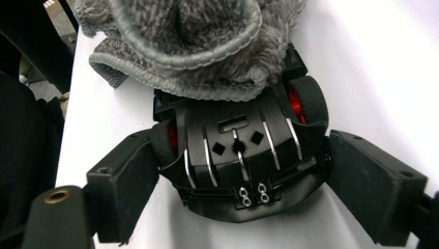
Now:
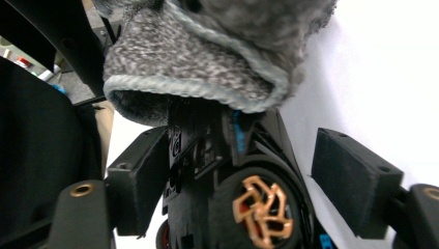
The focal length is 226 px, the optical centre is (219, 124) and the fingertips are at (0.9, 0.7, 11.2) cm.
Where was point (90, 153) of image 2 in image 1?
[54, 140]
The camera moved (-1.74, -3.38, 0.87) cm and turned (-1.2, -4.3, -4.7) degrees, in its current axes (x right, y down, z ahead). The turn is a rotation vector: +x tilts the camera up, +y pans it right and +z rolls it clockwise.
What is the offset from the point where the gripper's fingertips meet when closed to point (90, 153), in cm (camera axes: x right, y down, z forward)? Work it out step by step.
Match in image 1: (54, 140)
Lens distortion: small
With the camera's turn undone = (54, 140) rotated by (1.2, 4.3, 4.7) degrees = (78, 122)
Parallax in y = 122 − 153 = -31 px
Pixels from centre = 122 − 124 = -2 px
Depth = (focal length × move down − pixels from centre × move ahead) / parallax = (226 × (-3.38) − (-2) × 0.87) / (-31) = (-763.88 − (-1.74)) / (-31) = -762.14 / (-31) = 24.6 cm
Right of the camera = (x − centre x) × depth / focal length = (90 − 219) × 24.6 / 226 = -14.0 cm
Down from the camera = (y − centre y) × depth / focal length = (153 − 124) × 24.6 / 226 = 3.2 cm
Offset = (right, down, depth) − fingertips = (-14.0, 3.2, 24.6) − (0.9, 0.7, 11.2) = (-14.9, 2.5, 13.4) cm
Would the fingertips close on that exact spot? no
